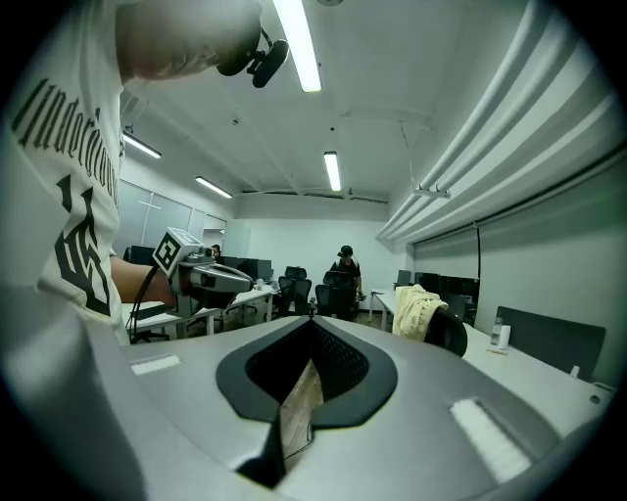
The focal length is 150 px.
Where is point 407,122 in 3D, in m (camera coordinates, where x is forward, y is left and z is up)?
(1.399, -1.204, 1.634)

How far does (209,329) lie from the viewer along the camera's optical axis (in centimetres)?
112.0

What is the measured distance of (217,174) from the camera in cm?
397.6

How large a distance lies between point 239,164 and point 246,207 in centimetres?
190.7

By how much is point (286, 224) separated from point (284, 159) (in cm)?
205.6

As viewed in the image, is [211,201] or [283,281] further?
[211,201]

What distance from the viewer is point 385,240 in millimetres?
4012

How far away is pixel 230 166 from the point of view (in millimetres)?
3216

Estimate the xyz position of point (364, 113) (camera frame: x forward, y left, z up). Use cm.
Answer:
(153.7, -67.7, 182.9)

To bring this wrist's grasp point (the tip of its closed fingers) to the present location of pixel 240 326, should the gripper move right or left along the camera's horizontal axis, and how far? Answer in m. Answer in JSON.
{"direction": "left", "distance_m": 1.365}

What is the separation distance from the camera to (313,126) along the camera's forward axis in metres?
2.118

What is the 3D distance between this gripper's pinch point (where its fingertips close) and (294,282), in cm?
221.4

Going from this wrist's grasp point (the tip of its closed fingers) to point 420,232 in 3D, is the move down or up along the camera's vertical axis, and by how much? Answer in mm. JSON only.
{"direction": "up", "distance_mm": 315}

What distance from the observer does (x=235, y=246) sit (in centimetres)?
470.8

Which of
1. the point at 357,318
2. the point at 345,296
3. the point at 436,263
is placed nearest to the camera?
the point at 345,296

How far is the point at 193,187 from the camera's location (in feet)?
10.902

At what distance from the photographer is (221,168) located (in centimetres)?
373.8

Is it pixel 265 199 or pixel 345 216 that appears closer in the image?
pixel 345 216

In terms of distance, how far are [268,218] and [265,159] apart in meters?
2.047

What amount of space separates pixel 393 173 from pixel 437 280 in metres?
2.706

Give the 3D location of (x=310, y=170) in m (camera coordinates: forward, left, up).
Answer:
(3.489, 0.129, 1.939)

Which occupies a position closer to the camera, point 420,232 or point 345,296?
point 345,296

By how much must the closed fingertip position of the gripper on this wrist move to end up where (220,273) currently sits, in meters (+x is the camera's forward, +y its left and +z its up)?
(0.118, 0.154, 0.008)

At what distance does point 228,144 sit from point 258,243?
3.023 meters

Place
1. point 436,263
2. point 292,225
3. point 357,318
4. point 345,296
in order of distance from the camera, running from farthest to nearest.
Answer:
1. point 292,225
2. point 357,318
3. point 436,263
4. point 345,296

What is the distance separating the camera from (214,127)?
81.51 inches

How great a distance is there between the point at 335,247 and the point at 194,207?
169.78 inches
